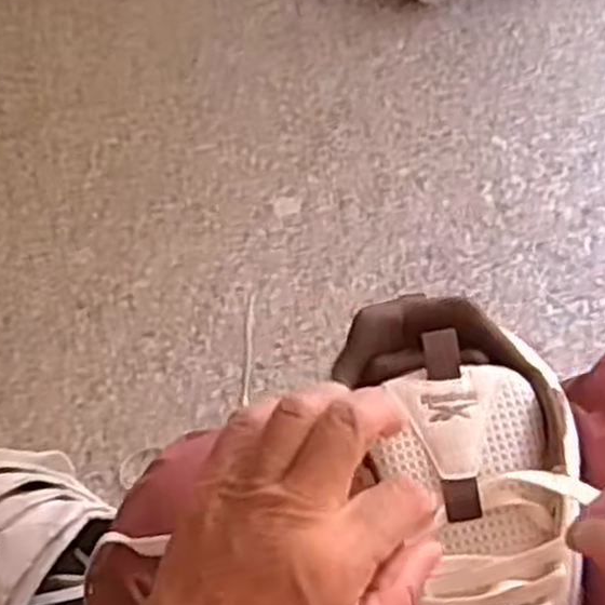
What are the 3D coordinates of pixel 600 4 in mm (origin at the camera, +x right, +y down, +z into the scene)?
(421, -421, 1204)

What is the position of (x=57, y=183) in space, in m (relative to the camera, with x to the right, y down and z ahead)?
(-0.312, -0.153, 1.109)

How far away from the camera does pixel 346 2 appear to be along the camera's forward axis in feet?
4.148

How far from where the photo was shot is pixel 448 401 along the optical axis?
0.376 m

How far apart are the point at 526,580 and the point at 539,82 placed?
0.903 m

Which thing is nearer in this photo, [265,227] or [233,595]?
[233,595]

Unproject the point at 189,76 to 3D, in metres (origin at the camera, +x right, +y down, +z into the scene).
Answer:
(-0.154, -0.310, 1.184)

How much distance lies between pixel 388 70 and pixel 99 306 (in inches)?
19.75

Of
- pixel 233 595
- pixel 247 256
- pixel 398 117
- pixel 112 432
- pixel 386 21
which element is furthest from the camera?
pixel 386 21

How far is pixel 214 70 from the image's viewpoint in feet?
3.887

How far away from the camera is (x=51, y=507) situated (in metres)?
0.701

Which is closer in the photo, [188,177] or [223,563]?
[223,563]

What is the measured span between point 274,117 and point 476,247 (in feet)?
1.081

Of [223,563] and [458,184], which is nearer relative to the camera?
[223,563]

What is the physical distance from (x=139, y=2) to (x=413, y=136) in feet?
1.539

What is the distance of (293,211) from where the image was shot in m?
1.047

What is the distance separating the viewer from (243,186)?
3.527 feet

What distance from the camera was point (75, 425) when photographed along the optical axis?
36.22 inches

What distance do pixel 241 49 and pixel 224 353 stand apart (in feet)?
1.570

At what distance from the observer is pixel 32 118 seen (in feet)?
3.852

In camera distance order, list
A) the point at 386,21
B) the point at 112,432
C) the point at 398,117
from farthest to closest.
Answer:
the point at 386,21 > the point at 398,117 > the point at 112,432

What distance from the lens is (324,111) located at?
44.58 inches

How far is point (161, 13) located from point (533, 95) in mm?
542
